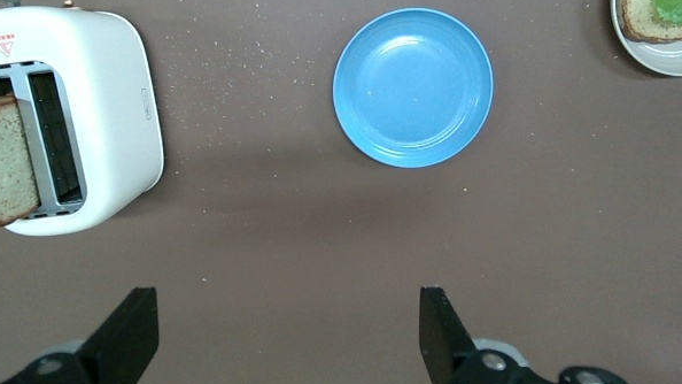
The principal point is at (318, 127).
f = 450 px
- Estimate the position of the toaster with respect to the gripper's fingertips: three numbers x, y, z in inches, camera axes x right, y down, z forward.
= (-8.5, -4.7, 9.6)
